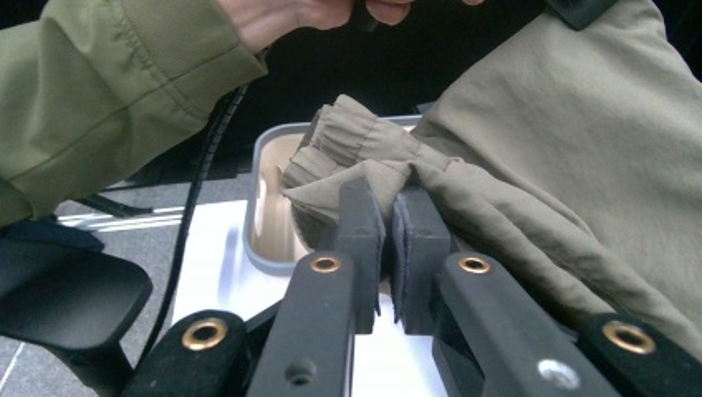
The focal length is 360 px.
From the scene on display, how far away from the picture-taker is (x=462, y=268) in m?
0.07

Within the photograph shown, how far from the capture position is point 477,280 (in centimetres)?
6.7

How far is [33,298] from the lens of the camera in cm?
32.9

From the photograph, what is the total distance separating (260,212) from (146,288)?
0.13 metres

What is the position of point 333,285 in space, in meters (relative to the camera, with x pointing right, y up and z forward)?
(-0.003, -0.016, 0.067)

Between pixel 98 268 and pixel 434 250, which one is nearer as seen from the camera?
pixel 434 250

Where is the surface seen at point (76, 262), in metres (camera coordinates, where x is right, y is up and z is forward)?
(-0.273, -0.064, 0.356)

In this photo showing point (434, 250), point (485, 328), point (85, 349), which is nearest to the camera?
point (485, 328)

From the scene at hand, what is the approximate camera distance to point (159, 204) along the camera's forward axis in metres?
1.37

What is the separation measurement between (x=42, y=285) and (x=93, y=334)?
0.283ft

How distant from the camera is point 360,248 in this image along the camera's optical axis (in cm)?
8.1

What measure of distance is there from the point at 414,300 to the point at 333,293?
0.03 m

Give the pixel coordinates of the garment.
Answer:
(356, 156)

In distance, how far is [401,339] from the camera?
32.7cm

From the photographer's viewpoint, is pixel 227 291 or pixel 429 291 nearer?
pixel 429 291

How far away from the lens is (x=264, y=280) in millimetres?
372

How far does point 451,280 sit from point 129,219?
1502 mm

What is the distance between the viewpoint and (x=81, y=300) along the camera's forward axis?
32.9 cm
